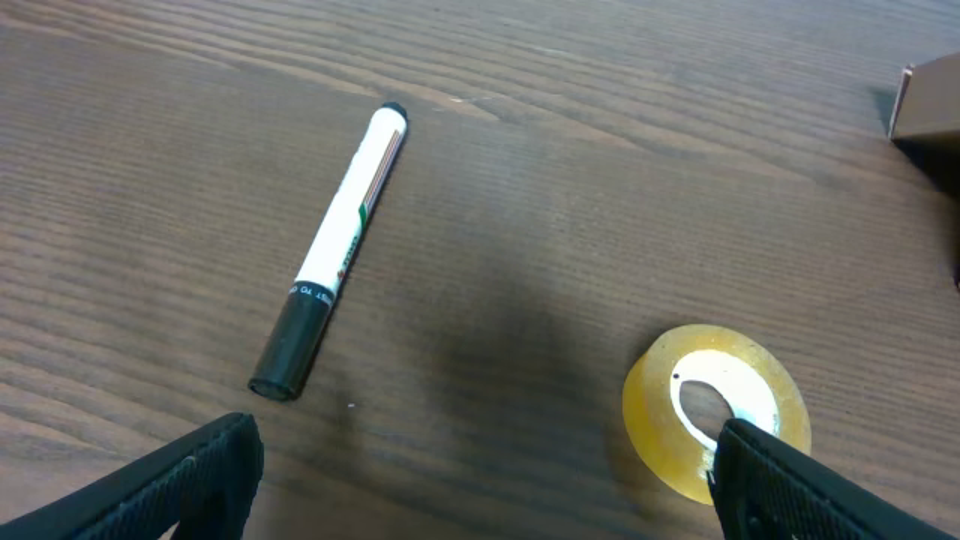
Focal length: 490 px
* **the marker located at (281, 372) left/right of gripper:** left
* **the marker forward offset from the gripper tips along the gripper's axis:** 5.5 centimeters
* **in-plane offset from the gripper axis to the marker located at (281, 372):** 6.4 centimeters to the left, then 2.6 centimeters down
